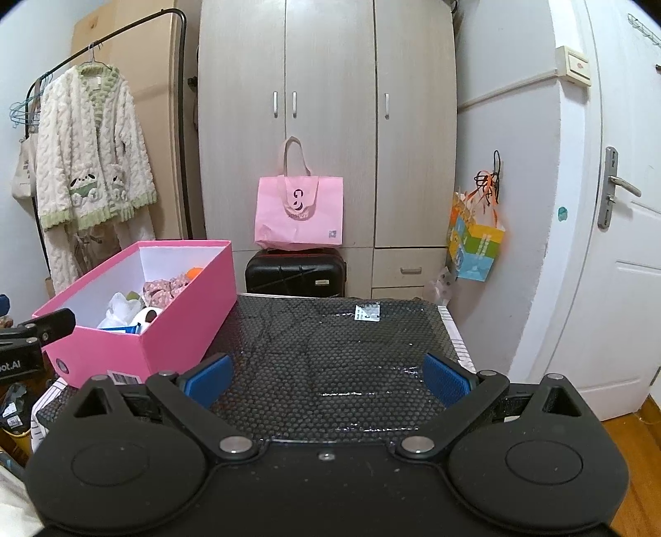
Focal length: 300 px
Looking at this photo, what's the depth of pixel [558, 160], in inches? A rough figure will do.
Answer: 21 inches
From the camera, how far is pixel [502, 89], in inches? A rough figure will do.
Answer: 28 inches
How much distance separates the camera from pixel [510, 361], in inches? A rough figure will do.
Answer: 31 inches
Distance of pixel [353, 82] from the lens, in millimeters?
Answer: 994 millimeters
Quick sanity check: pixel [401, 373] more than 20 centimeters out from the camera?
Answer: Yes
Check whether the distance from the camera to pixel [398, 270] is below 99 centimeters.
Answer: No
